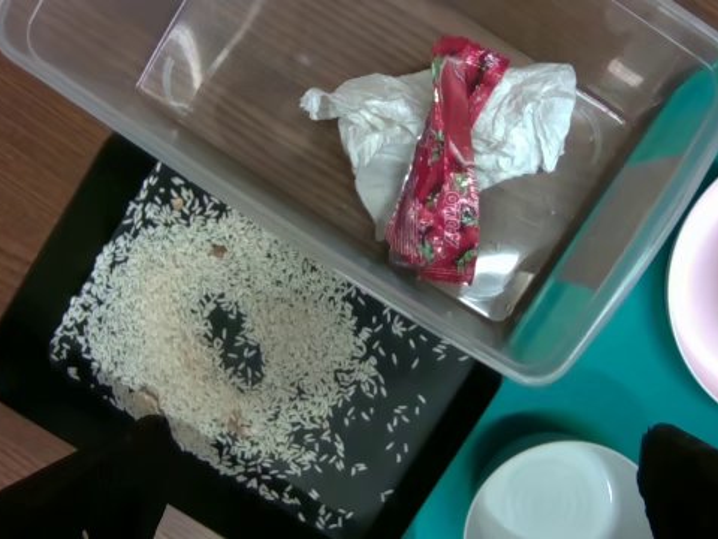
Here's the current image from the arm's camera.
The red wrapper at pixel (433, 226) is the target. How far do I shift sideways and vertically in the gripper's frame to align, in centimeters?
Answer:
Right: 1.3 centimetres, then down: 2.4 centimetres
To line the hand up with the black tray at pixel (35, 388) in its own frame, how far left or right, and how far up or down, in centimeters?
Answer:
Left: 24.5 centimetres, then down: 13.4 centimetres
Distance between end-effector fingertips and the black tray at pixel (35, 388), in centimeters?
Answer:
33.0 centimetres
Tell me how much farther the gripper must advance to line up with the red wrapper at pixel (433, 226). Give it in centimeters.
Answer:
18.1 centimetres
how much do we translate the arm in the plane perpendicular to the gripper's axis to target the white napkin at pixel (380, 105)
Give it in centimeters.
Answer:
Left: 1.6 centimetres, then up: 3.7 centimetres
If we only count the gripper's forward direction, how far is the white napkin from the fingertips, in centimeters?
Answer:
20.2 centimetres
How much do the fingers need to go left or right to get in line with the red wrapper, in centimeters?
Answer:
Right: 1.3 centimetres
